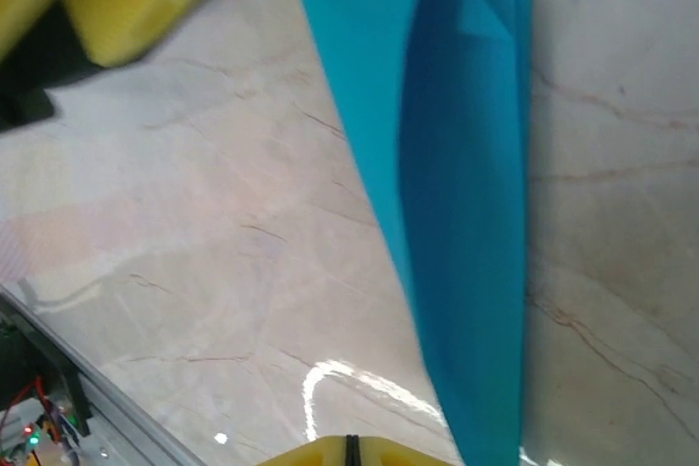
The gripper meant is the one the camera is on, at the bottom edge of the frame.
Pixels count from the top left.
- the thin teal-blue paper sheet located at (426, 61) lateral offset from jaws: Right 1.2cm.
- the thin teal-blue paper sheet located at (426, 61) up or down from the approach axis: Up.
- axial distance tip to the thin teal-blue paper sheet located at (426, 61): 1.8cm.
